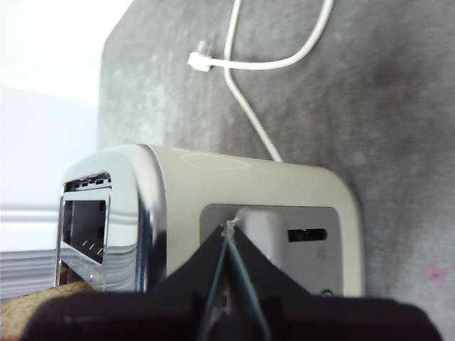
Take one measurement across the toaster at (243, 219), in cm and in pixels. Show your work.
Real span ≈ 26.3 cm
Opposite edges: (59, 216), (359, 222)
Span in the image = √((359 - 59)² + (222 - 216)²) = 300 px
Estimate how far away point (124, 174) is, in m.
0.176
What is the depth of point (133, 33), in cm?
83.1
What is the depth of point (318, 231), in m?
0.207
